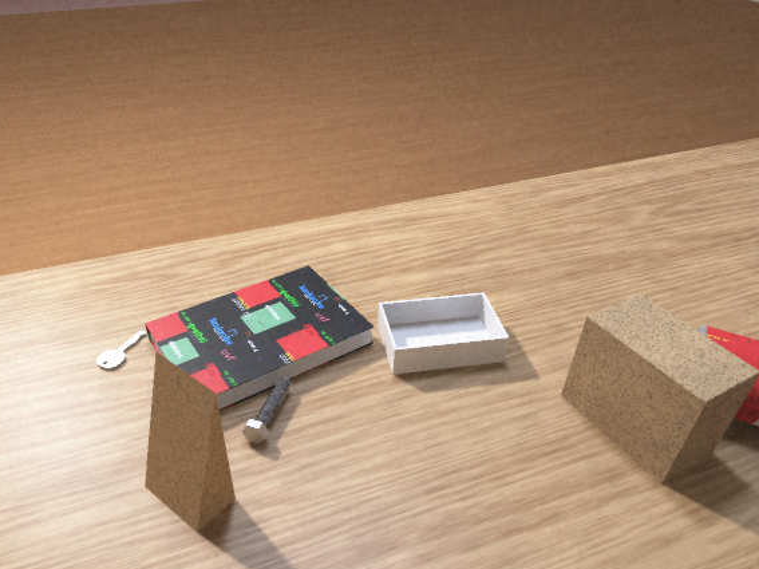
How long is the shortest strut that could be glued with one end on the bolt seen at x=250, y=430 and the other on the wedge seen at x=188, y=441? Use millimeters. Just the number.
40
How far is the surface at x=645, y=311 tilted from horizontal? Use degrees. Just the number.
0
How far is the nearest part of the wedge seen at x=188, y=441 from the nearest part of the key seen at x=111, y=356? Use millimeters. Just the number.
126
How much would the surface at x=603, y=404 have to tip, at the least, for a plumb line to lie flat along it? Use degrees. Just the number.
0
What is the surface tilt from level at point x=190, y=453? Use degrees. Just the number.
72
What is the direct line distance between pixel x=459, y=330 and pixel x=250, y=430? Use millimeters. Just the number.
229
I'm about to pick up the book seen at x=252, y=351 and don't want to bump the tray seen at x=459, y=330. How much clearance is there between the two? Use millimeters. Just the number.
9
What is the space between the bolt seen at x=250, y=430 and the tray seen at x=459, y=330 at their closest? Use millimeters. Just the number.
91
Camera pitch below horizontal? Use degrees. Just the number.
36
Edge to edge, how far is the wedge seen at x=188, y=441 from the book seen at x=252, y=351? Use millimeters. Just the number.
37
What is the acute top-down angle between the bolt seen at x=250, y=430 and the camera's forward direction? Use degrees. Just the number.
16
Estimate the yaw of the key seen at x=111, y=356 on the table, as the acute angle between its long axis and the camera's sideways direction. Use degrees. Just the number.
65
